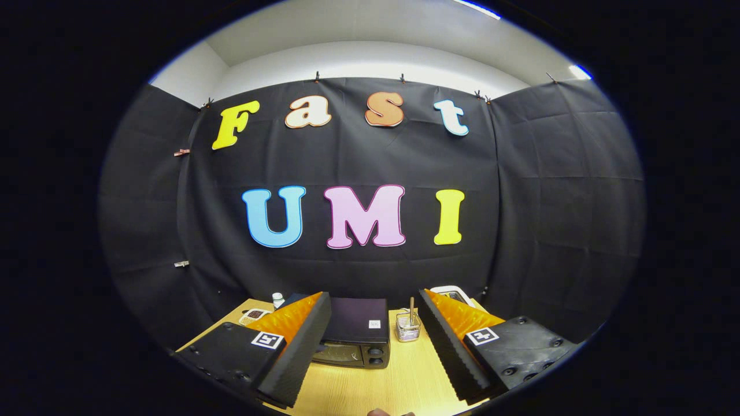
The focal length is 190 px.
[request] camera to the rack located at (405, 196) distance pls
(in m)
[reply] not found
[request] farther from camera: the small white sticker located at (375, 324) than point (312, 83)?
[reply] no
